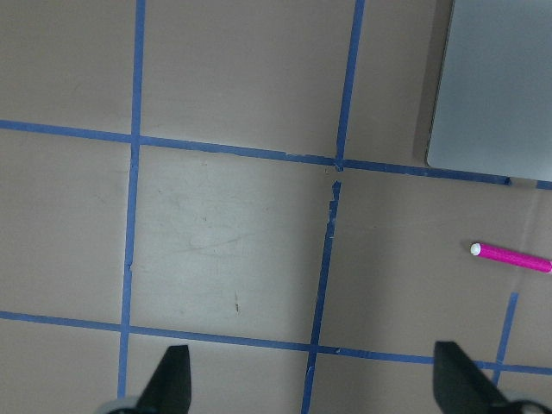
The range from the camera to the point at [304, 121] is 18.3 in.
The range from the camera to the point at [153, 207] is 19.0 in.
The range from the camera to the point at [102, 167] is 18.6 in.
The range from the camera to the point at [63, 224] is 19.1 in.
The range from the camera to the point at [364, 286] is 19.7 in.
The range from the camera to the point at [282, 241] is 19.3 in.
